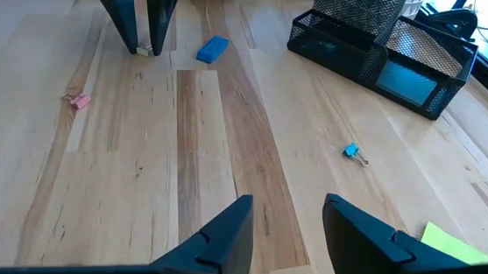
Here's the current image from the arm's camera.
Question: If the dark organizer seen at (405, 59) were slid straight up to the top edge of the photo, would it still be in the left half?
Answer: no

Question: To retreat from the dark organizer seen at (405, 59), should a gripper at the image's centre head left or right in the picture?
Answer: left

